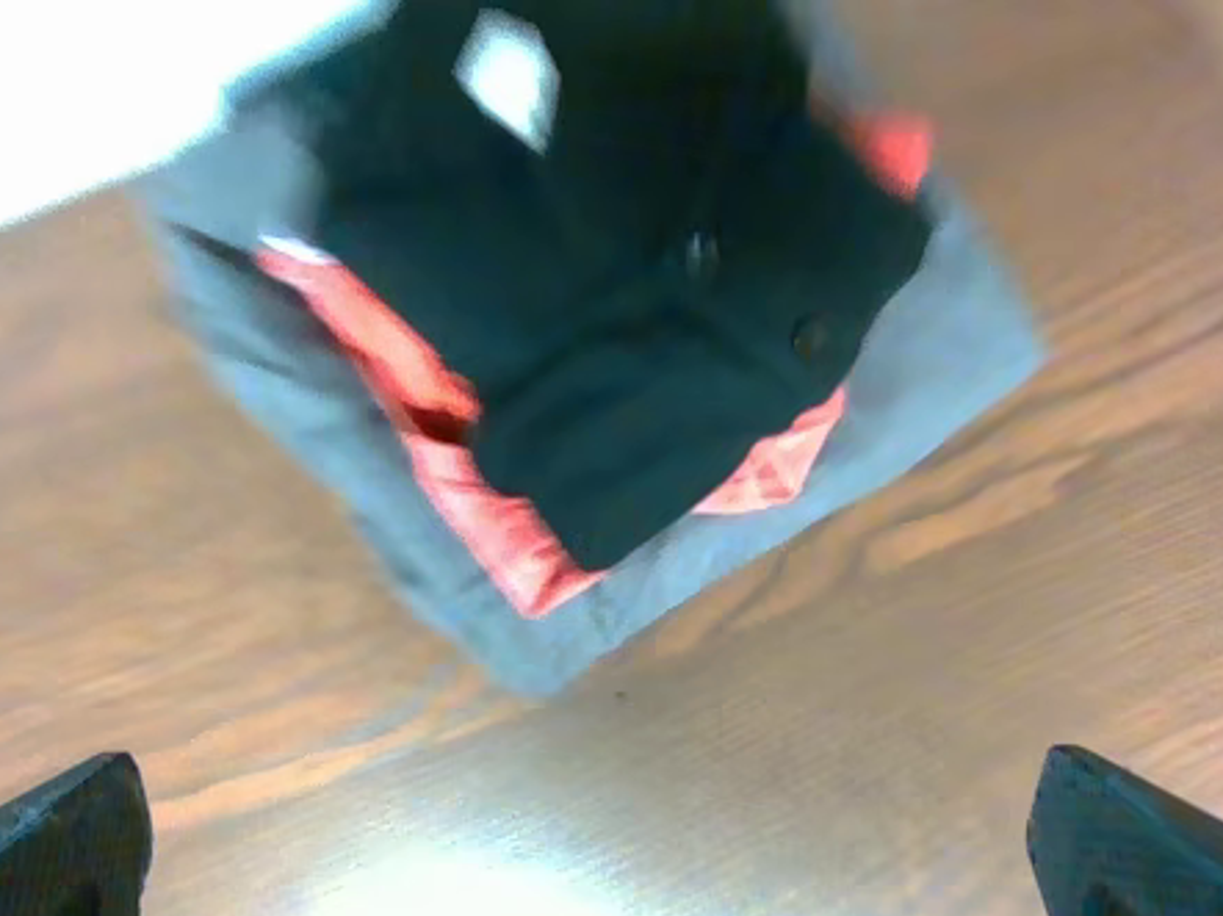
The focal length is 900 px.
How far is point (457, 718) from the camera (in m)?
0.443
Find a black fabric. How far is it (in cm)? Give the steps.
Position in the image: (610, 267)
Edges: (427, 338), (797, 53)
Apparent size = sqrt((797 - 427)^2 + (338 - 53)^2) = 467 px
Physical size: about 16.0 cm
Depth = focal length * physical size / apparent size = 900 * 16.0 / 467 = 30.8 cm
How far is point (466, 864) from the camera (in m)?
0.432
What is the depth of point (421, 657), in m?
0.449
